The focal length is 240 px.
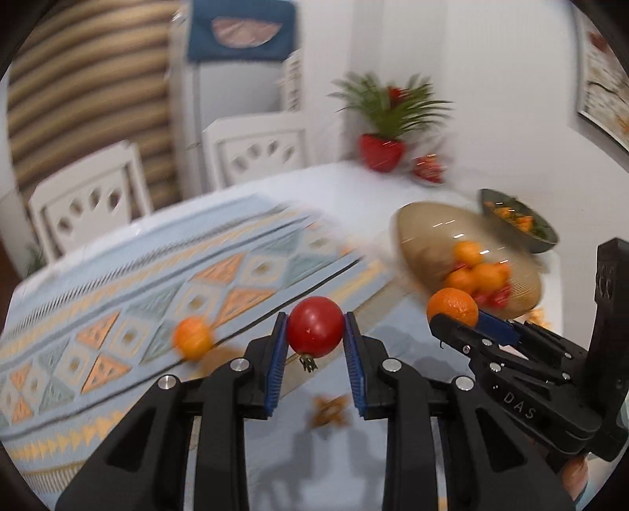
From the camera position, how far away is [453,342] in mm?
131

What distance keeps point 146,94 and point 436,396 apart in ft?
6.074

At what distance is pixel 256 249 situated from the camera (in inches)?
13.83

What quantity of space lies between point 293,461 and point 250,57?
4.306 feet

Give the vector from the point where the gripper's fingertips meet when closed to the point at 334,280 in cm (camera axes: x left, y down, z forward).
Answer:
(-2.6, -0.8, 18.9)

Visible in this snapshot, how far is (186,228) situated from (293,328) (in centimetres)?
38.5

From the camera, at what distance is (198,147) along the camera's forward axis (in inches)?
37.22

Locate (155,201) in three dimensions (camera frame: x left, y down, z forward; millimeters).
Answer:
(1168, -427, 1460)

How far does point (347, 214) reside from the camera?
0.489m

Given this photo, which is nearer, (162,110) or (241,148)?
(241,148)

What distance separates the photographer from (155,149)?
1271 mm

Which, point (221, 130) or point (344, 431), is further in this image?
point (221, 130)

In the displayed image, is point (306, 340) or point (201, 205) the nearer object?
point (306, 340)

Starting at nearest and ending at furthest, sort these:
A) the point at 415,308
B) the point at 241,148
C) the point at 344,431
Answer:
the point at 344,431 < the point at 415,308 < the point at 241,148

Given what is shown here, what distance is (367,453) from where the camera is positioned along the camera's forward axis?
6.07 inches

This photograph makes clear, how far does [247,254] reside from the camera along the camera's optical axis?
343mm

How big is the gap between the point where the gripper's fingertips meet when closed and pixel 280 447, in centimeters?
12.9

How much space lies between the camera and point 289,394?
0.199m

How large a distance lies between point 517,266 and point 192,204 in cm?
67.3

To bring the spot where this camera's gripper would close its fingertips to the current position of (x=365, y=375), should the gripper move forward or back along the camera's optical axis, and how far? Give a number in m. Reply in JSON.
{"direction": "back", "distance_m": 0.058}

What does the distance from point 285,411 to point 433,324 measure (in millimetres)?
146

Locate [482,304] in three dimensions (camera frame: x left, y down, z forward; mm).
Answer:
(-236, 63, 281)

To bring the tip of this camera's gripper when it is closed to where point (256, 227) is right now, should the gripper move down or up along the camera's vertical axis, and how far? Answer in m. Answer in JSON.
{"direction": "up", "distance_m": 0.088}

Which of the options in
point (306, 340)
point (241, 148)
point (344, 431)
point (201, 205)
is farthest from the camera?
point (241, 148)

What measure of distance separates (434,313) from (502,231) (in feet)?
1.154

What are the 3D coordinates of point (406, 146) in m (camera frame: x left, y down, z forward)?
(-0.332, -0.413, 0.769)

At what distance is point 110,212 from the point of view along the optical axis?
47.4cm
